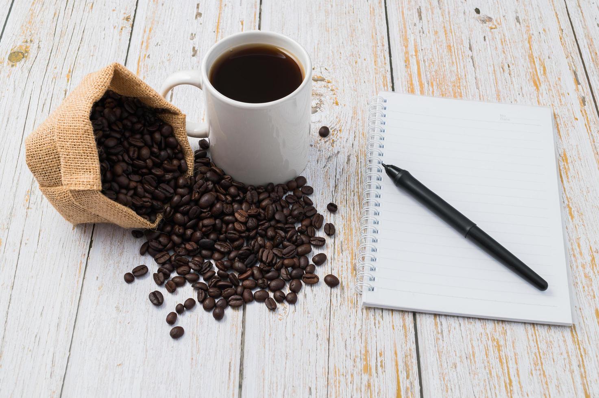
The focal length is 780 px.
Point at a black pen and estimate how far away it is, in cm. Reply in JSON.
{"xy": [462, 224], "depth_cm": 55.2}
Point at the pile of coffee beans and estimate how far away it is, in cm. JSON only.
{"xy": [236, 241], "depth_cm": 54.7}
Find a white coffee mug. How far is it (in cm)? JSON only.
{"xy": [253, 124], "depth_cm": 51.5}
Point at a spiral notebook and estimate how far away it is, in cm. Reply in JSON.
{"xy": [477, 187], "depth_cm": 58.1}
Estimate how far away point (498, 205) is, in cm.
57.5
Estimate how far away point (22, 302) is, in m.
0.539
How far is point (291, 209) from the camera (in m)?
0.563
